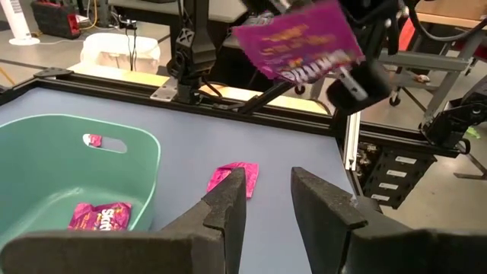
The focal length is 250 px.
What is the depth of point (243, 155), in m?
0.483
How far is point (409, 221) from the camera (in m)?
1.493
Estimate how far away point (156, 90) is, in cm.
61.3
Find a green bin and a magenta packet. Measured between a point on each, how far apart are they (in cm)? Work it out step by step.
Green bin: at (59, 173), depth ~ 34.2 cm
Magenta packet: at (105, 217), depth ~ 32.1 cm
Difference across the image ~ 9.3 cm
Depth difference = 34.2 - 32.1 = 2.1 cm
Total distance = sqrt(difference across the image**2 + depth difference**2) = sqrt(9.3**2 + 2.1**2) = 9.5 cm
